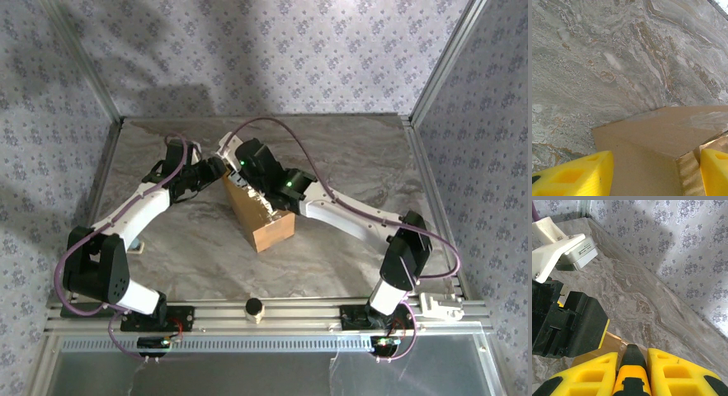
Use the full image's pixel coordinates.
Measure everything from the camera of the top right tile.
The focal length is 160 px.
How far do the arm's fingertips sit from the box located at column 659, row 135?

34mm

